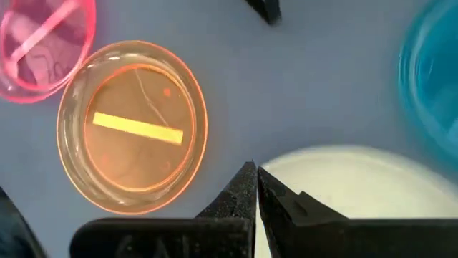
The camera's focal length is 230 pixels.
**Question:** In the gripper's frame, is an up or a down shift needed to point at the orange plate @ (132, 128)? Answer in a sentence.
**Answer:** Move the gripper down.

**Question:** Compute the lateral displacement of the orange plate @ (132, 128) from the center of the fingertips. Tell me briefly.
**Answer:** Roughly 10.4 cm left for the orange plate.

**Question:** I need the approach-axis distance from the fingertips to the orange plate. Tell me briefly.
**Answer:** Around 11.2 cm to go.

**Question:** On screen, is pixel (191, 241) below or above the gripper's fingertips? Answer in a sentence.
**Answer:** Pixel (191, 241) appears below the gripper's fingertips in the image.

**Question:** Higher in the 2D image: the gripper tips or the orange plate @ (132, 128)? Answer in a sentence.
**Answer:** The orange plate @ (132, 128) is higher in the 2D image.

